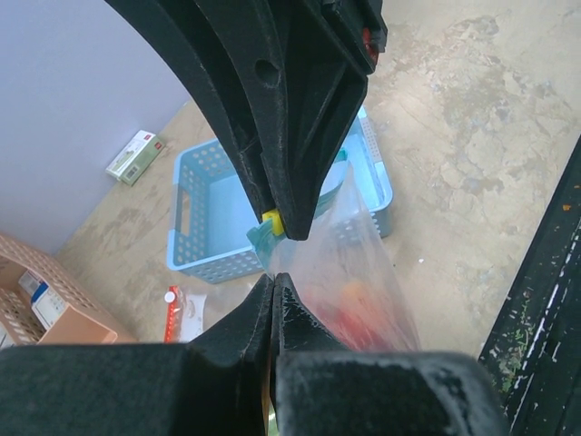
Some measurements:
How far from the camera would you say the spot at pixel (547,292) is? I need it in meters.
0.369 meters

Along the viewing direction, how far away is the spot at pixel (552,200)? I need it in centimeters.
41.4 centimeters

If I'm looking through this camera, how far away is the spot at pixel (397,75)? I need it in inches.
23.6 inches

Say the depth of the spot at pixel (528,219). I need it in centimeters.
41.1 centimeters

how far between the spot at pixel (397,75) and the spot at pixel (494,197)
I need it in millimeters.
281 millimeters

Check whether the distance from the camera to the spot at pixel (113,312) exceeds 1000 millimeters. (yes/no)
no

